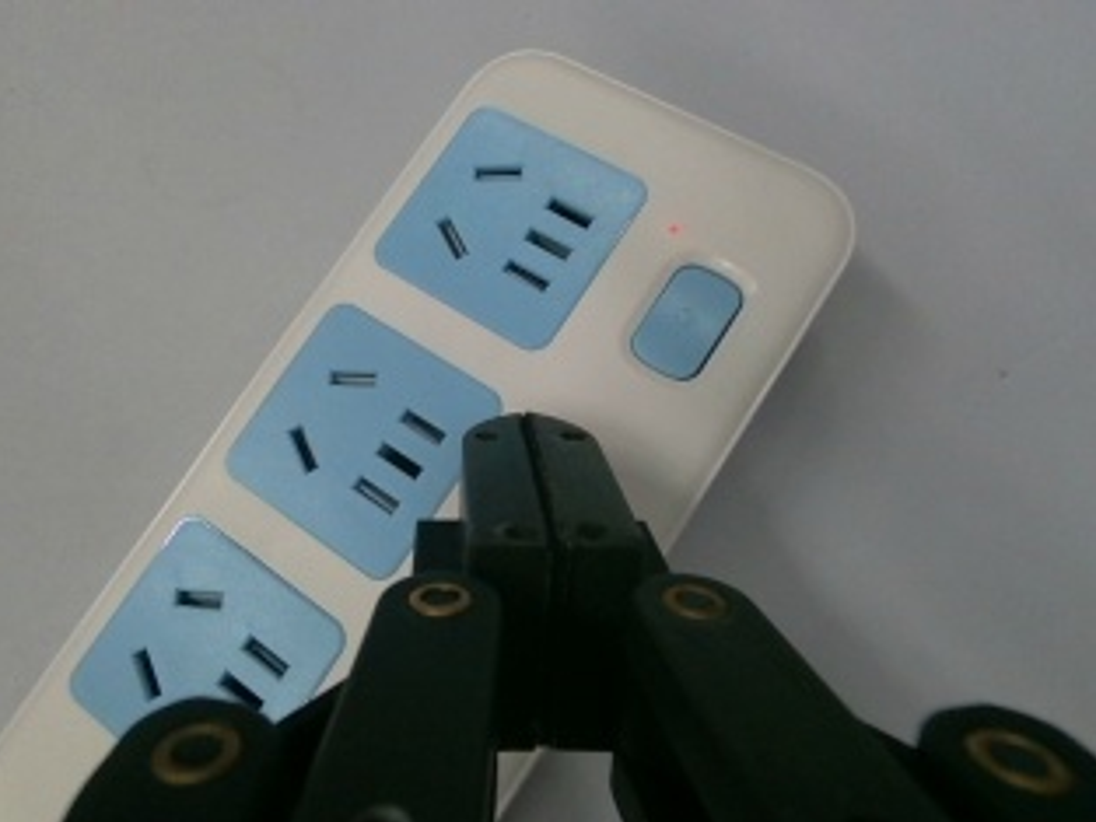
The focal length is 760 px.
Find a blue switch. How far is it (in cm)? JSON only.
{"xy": [684, 316], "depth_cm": 11.5}
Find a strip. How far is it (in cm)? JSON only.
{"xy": [509, 383], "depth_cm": 11.7}
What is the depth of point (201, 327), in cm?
16.3
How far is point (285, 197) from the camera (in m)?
0.17
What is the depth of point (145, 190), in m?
0.17
